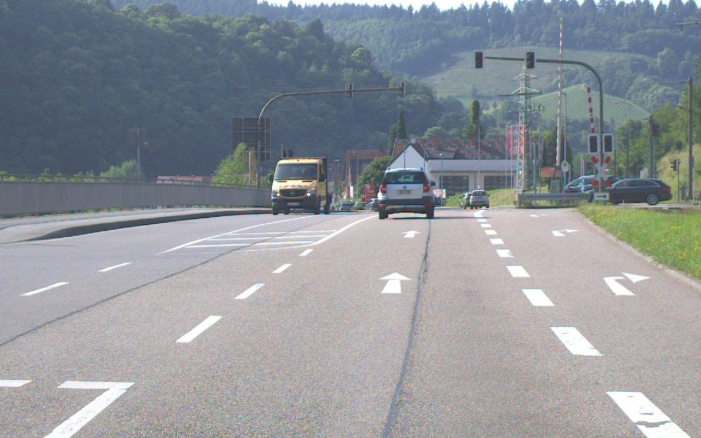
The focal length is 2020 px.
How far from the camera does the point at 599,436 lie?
37.1 feet

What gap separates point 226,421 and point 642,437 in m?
2.36

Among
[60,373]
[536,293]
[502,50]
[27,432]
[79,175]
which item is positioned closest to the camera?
[27,432]

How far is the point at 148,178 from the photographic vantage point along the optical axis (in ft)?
246

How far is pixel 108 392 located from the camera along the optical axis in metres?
12.8

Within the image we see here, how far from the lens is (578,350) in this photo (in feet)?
54.3

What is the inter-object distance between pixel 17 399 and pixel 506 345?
5.67 meters

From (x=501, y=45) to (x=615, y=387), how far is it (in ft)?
215

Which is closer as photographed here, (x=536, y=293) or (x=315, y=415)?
(x=315, y=415)

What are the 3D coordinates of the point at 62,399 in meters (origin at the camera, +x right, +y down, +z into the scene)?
(-1.77, 1.10, 12.45)

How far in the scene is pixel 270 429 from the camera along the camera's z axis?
1136 centimetres

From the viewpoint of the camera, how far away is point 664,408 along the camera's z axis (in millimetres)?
12602

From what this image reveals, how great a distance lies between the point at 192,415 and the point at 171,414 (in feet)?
0.52

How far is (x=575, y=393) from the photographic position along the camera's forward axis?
44.0 feet

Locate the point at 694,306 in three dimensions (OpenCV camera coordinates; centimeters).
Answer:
(368, 93, 2148)

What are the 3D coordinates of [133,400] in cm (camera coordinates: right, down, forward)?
(-134, 111, 1247)

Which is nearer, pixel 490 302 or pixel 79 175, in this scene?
pixel 490 302

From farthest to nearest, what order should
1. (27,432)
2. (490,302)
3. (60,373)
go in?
1. (490,302)
2. (60,373)
3. (27,432)

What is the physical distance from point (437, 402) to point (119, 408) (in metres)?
2.04

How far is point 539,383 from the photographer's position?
553 inches

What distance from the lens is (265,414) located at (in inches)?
471

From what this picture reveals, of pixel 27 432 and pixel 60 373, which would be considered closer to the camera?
pixel 27 432

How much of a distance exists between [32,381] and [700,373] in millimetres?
4936
